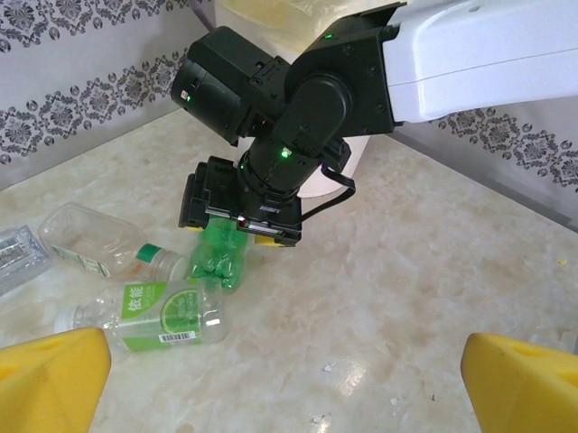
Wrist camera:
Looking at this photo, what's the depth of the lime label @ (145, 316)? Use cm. The camera is 33.8 cm from the lime label @ (145, 316).
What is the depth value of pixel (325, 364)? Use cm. It's 37.9 cm away.
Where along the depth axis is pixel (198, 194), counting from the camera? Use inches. About 13.4 in from the camera.
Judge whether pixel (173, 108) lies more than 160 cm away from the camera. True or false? False
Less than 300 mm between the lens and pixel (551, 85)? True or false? True
